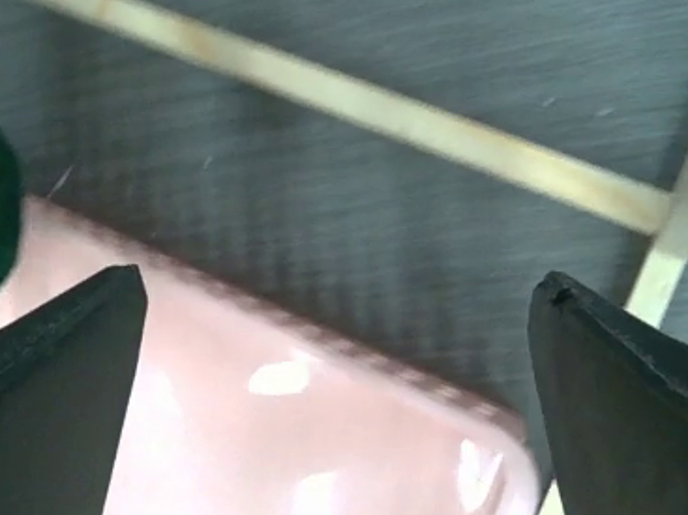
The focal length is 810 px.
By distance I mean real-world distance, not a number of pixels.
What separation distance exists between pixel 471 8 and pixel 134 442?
0.240 meters

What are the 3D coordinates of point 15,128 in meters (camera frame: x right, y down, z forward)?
(-0.165, -0.065, 0.404)

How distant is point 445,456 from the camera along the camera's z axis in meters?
0.323

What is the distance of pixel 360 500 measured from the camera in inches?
13.12

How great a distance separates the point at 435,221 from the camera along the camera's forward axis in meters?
0.330

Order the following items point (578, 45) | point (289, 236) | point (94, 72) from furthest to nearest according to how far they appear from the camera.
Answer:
point (94, 72) > point (289, 236) > point (578, 45)

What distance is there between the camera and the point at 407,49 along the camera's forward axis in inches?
13.28

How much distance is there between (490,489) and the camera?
0.316m

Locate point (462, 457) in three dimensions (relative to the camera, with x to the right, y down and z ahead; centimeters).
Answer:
(4.6, 7.7, 32.0)

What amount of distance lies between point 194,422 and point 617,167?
0.207 m

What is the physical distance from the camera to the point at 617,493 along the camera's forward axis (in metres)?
0.105

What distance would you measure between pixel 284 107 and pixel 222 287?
0.084 meters

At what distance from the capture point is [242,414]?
35.4 cm

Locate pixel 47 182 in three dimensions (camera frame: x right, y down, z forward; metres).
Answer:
(-0.145, -0.037, 0.396)

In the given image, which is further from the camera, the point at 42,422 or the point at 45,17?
the point at 45,17

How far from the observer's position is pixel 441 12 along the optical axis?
1.092 feet

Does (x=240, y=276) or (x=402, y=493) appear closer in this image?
(x=402, y=493)

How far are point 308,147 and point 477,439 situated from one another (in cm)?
13.9

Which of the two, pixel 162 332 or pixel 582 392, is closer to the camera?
pixel 582 392

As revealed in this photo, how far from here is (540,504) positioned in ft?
1.005

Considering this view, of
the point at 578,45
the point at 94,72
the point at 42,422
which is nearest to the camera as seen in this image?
the point at 42,422

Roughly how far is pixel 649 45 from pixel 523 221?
0.083 meters
